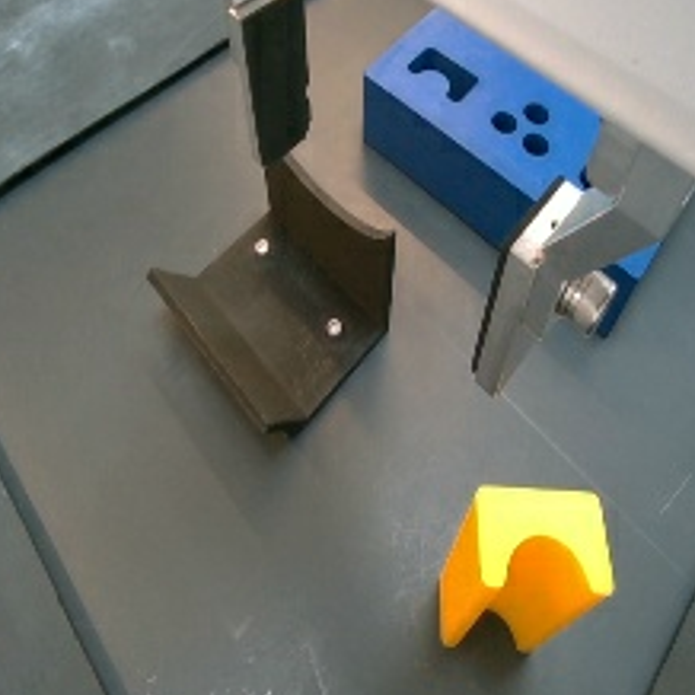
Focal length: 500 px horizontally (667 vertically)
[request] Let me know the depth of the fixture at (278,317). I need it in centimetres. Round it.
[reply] ~34 cm
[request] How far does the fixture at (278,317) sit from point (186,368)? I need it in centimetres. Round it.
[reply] ~7 cm
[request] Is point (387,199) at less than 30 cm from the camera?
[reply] no
